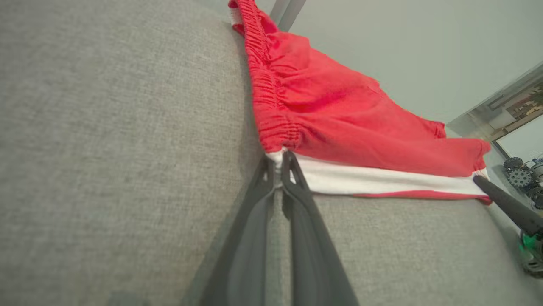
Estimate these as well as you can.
Seen from the camera, pixel [211, 171] lies at a depth of 3.9 inches.
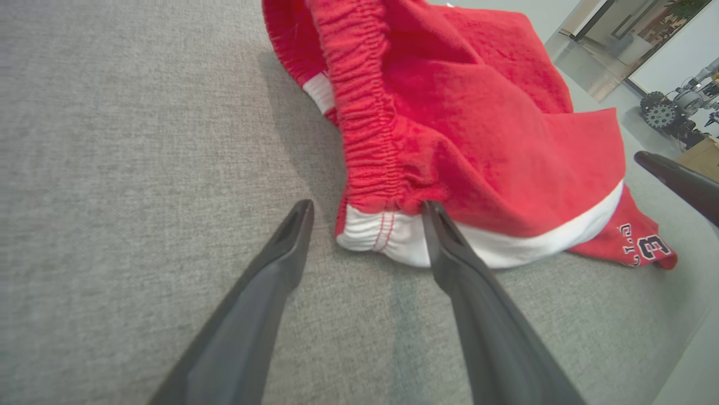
Seen from the camera, pixel [558, 187] lies at a depth of 5.2 inches.
